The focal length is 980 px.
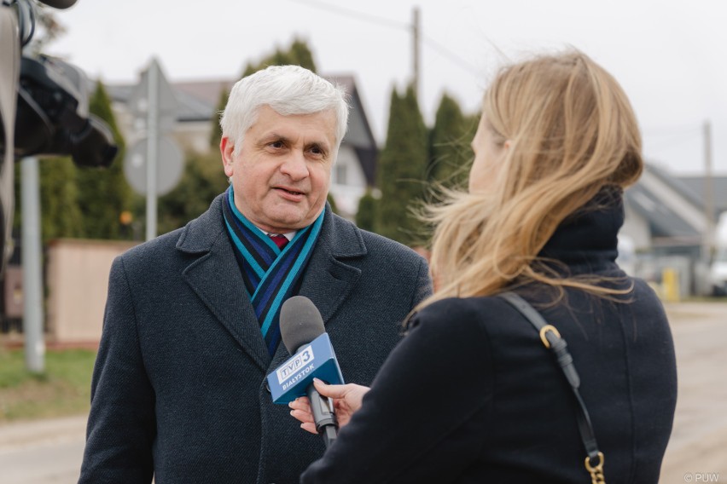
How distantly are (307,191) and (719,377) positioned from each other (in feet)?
40.9

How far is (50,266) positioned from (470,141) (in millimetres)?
12460

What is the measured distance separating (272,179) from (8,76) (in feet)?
2.70

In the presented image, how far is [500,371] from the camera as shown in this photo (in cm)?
164

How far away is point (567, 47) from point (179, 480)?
146 cm

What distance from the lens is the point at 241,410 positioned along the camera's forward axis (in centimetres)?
256

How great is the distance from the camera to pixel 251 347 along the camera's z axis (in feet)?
8.42

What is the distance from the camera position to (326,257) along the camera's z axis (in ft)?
9.02

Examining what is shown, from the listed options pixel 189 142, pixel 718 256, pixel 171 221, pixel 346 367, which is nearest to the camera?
pixel 346 367

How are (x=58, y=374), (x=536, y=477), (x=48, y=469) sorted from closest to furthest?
(x=536, y=477), (x=48, y=469), (x=58, y=374)

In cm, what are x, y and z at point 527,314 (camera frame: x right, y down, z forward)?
(28, 12, 167)

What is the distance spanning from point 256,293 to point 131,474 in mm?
591

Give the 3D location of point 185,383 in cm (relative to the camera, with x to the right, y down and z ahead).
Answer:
(-47, 37, 258)

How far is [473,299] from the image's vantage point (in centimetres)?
169

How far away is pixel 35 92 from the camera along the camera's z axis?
3826 mm

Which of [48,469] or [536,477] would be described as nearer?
[536,477]

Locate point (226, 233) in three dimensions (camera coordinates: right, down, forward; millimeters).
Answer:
(-392, -26, 2809)

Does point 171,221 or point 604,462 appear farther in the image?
point 171,221

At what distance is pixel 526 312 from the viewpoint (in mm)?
1678

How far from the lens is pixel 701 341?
1991cm

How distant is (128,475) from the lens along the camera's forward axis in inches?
104

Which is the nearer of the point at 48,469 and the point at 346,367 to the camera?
the point at 346,367

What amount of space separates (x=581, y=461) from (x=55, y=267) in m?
12.9
